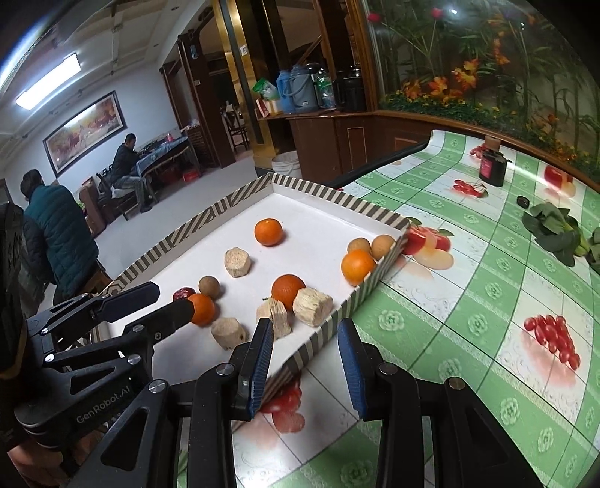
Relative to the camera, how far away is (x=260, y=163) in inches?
85.85

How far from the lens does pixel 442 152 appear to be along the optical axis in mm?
435

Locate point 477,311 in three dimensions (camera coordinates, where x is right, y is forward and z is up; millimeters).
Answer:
(160, 165, -40)

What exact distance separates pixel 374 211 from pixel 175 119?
516.5 cm

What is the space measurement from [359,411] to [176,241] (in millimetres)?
284

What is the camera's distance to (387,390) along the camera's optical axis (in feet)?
0.225

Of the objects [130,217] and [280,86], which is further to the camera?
[130,217]

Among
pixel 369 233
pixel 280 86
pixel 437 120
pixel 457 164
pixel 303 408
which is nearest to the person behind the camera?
pixel 303 408

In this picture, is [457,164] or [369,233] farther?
[457,164]

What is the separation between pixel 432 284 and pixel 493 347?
87 millimetres

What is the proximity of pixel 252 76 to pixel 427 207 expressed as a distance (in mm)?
1983

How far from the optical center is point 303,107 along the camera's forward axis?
4.218 feet

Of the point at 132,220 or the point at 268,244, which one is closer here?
the point at 268,244

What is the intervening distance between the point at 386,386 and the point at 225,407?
0.179 feet

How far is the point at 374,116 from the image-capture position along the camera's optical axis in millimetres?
1111

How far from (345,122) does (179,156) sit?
10.219ft

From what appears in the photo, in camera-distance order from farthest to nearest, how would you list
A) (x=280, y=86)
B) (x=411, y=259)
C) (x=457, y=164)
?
(x=280, y=86), (x=457, y=164), (x=411, y=259)

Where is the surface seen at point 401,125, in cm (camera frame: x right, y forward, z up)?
(56.1, 103.5, 79.4)

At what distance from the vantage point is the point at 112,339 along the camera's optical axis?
8.7 cm

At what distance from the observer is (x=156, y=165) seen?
9.096 feet

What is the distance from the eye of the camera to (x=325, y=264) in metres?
0.236

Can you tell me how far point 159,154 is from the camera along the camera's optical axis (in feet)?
9.005

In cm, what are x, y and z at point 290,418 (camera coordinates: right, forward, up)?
(-0.8, 13.9, -10.8)
